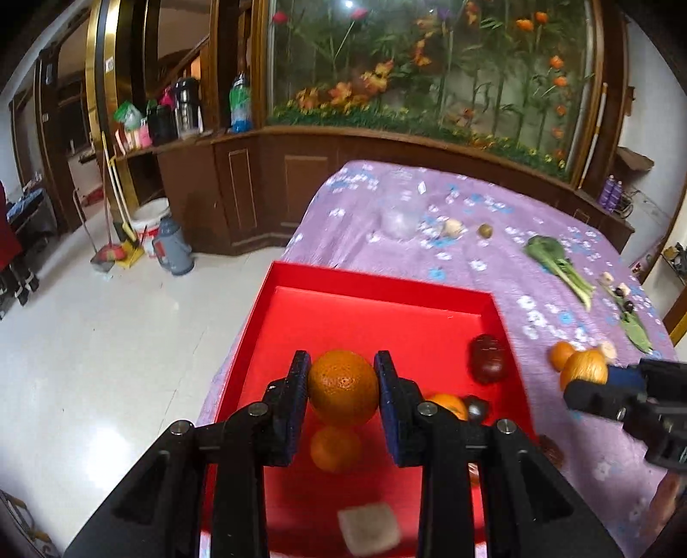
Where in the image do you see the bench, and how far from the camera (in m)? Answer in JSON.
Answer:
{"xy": [472, 223], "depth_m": 0.437}

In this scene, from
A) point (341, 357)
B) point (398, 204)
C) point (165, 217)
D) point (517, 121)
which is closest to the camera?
point (341, 357)

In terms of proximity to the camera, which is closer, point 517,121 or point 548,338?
point 548,338

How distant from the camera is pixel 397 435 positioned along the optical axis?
0.229ft

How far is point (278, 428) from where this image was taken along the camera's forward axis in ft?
0.24

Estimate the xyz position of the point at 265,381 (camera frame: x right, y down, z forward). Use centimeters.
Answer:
(-6.1, 7.3, 19.3)

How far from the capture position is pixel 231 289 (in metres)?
1.34

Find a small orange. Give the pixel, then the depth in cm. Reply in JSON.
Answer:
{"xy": [336, 449], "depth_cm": 14.0}

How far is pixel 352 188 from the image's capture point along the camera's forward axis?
18.91 inches

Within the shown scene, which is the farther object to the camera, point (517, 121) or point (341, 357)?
point (517, 121)

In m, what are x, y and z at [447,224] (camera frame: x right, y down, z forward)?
(0.166, -0.102, 0.386)

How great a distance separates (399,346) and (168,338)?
1257 millimetres

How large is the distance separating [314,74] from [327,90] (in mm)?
117

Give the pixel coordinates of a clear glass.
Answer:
(399, 217)

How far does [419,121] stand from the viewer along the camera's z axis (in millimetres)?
1077

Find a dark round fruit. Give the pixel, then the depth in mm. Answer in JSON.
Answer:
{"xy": [478, 409], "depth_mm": 171}

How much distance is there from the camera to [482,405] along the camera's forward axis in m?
0.17

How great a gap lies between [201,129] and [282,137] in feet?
1.77

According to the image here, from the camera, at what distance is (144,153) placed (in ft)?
3.41

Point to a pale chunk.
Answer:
(370, 529)

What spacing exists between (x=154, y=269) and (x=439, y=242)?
1.73 m

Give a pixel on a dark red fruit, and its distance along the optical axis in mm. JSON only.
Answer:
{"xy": [488, 359], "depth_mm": 201}

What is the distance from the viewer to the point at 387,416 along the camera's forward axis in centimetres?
8.2
